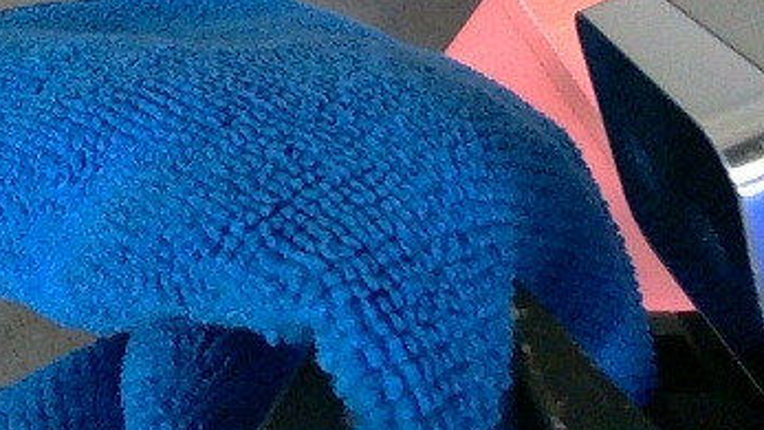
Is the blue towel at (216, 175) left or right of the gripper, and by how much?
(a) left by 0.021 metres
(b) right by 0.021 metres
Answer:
a
